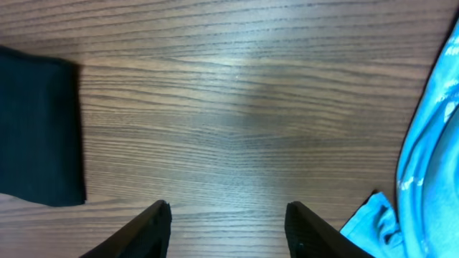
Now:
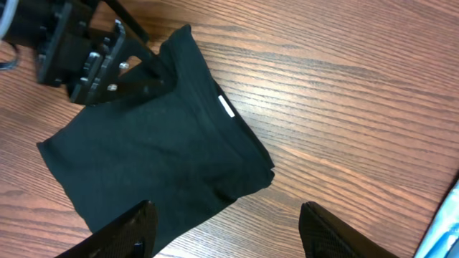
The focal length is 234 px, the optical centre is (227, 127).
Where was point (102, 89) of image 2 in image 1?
moved
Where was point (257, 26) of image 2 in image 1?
out of view
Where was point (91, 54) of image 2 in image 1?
out of view
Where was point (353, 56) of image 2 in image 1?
out of view
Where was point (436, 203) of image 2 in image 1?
[427, 67]
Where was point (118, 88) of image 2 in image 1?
moved
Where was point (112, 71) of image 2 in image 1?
moved
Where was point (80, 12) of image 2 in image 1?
moved
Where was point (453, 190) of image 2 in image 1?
[450, 40]
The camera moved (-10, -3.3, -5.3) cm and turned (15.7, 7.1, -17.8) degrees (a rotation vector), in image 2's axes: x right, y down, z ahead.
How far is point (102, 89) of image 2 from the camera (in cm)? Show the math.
Match in image 1: it moved, so can't triangulate
Depth by eye ≈ 17.6 cm
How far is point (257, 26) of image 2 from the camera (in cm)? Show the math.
Match in image 1: out of view, so can't triangulate
Depth by eye ≈ 28.3 cm
